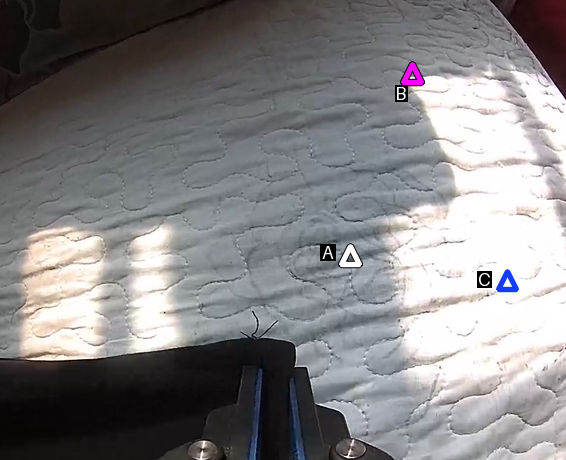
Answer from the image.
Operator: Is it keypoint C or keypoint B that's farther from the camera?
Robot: keypoint B
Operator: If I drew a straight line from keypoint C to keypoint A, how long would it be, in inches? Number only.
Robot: 2.8
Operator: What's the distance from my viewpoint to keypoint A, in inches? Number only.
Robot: 5.9
